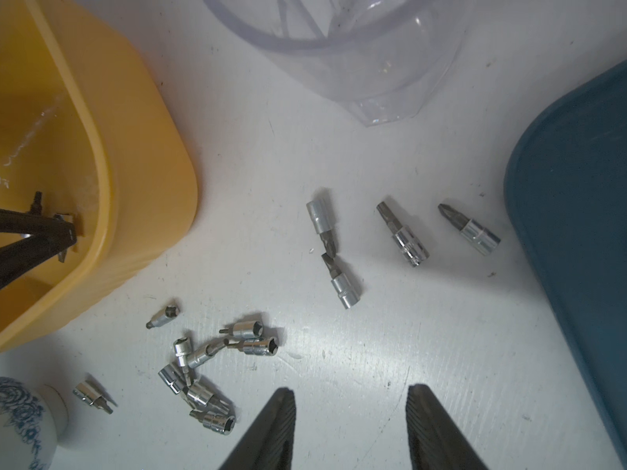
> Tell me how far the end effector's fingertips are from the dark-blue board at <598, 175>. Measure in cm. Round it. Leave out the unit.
15
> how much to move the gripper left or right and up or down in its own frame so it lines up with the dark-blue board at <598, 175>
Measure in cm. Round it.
12 to the right, 6 up
